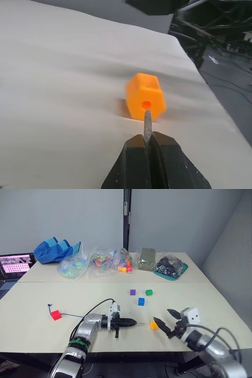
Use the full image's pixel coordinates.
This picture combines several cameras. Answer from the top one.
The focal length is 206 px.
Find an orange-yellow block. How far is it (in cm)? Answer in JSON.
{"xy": [145, 97], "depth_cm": 15.3}
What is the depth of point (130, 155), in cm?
7.3
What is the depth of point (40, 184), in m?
0.098
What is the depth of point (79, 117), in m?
0.149
